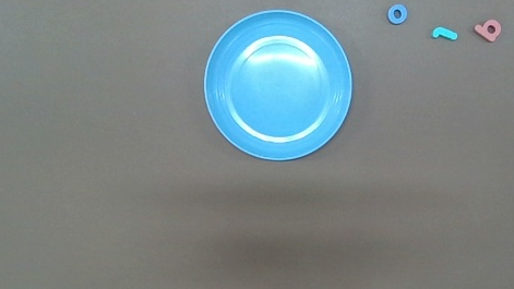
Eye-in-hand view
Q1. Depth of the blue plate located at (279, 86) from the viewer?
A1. Depth: 58.2 centimetres.

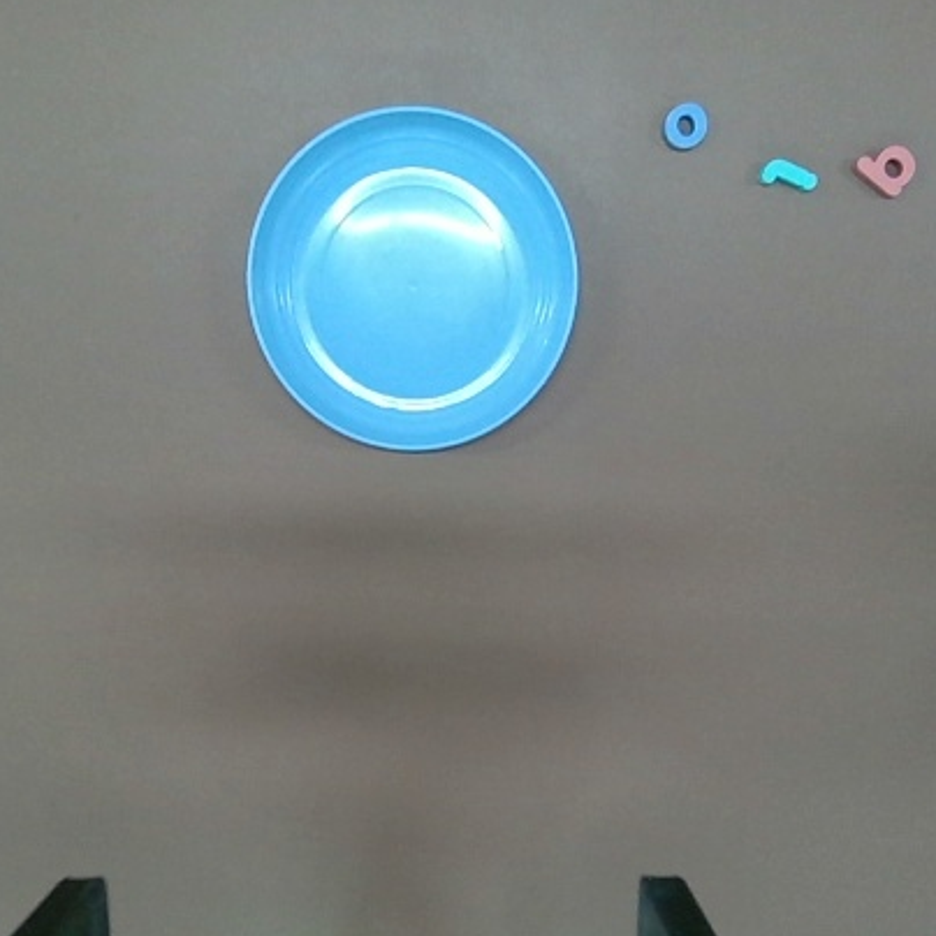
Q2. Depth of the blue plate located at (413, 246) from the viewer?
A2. Depth: 54.7 centimetres.

